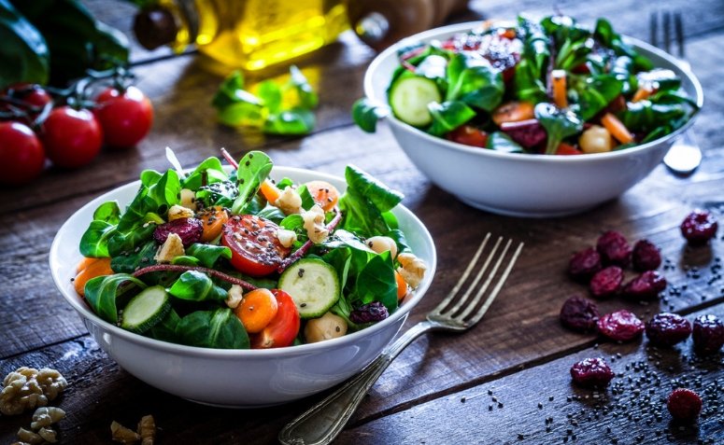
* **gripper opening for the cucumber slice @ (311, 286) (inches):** 0.8
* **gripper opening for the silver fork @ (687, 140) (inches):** 0.9
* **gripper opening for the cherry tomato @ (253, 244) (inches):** 1.0
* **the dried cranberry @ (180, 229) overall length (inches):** 0.7
